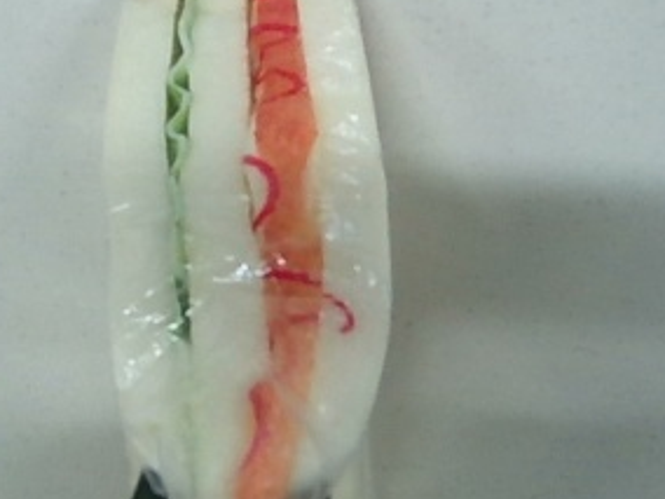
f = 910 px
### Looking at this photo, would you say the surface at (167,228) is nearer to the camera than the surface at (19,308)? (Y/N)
Y

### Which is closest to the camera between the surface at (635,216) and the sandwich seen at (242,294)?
sandwich seen at (242,294)

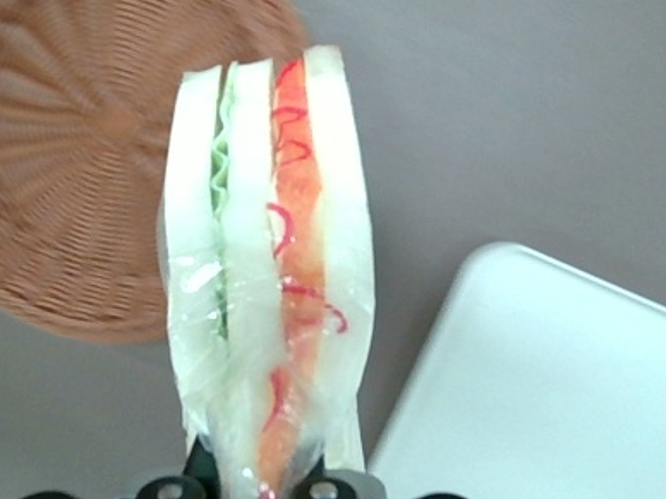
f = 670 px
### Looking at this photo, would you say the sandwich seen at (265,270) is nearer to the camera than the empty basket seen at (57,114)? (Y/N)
Y

